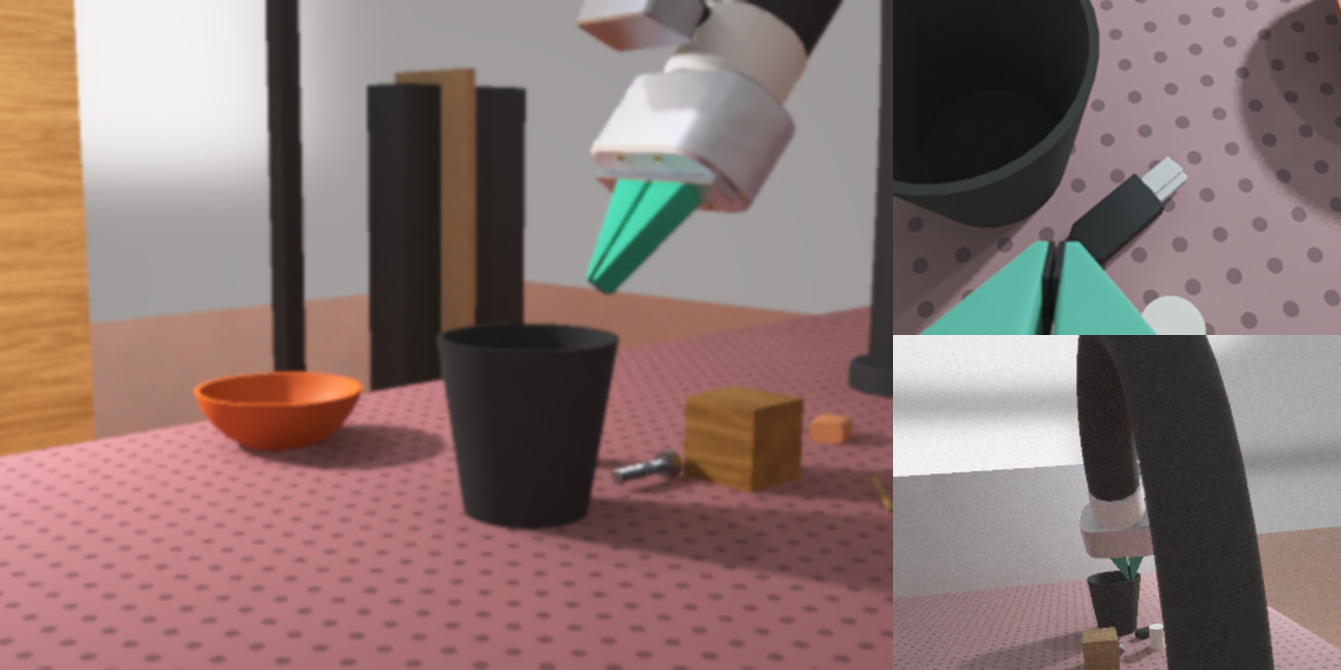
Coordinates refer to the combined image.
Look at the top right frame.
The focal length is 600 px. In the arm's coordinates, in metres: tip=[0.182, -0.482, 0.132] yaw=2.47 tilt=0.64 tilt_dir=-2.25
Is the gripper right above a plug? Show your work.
Plug: at (1126, 211)
Going straight down, the gripper lands at: (1075, 321)
Error right in the picture ≈ 0.019 m
Error up in the picture ≈ 0.038 m
Picture right, in the arm's axes = (cos(yaw), sin(yaw)) = (cos(2.47), sin(2.47)) = (-0.783, 0.622)
Picture up, in the arm's axes = (-sin(yaw), cos(yaw)) = (-0.622, -0.783)
Move = error right · picture right + error up · picture up = 0.019 · (-0.783, 0.622) + 0.038 · (-0.622, -0.783) = (-0.039, -0.018) m
New position = tip + move = (0.182, -0.482) + (-0.039, -0.018) = (0.143, -0.500) m
Distance to move = √((-0.039)² + (-0.018)²) = 0.043 m
Lined up (within 0.02 m)? 0.043 ≥ 0.02, so no
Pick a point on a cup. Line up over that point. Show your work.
Cup: at (946, 71)
Going straight down, the gripper lands at: (1075, 321)
Error right in the picture ≈ -0.053 m
Error up in the picture ≈ 0.092 m
Picture right, in the arm's axes = (cos(yaw), sin(yaw)) = (cos(2.47), sin(2.47)) = (-0.783, 0.622)
Picture up, in the arm's axes = (-sin(yaw), cos(yaw)) = (-0.622, -0.783)
Move = error right · picture right + error up · picture up = -0.053 · (-0.783, 0.622) + 0.092 · (-0.622, -0.783) = (-0.016, -0.105) m
New position = tip + move = (0.182, -0.482) + (-0.016, -0.105) = (0.166, -0.587) m
Distance to move = √((-0.016)² + (-0.105)²) = 0.106 m
Lined up before moving (within 0.02 m)? 0.106 ≥ 0.02, so no
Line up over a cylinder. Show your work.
Cylinder: at (1177, 324)
Going straight down, the gripper lands at: (1075, 321)
Error right in the picture ≈ 0.034 m
Error up in the picture ≈ -0.005 m
Picture right, in the arm's axes = (cos(yaw), sin(yaw)) = (cos(2.47), sin(2.47)) = (-0.783, 0.622)
Picture up, in the arm's axes = (-sin(yaw), cos(yaw)) = (-0.622, -0.783)
Move = error right · picture right + error up · picture up = 0.034 · (-0.783, 0.622) + (-0.005) · (-0.622, -0.783) = (-0.024, 0.025) m
New position = tip + move = (0.182, -0.482) + (-0.024, 0.025) = (0.158, -0.457) m
Distance to move = √((-0.024)² + 0.025²) = 0.035 m
Lined up before moving (within 0.02 m)? 0.035 ≥ 0.02, so no
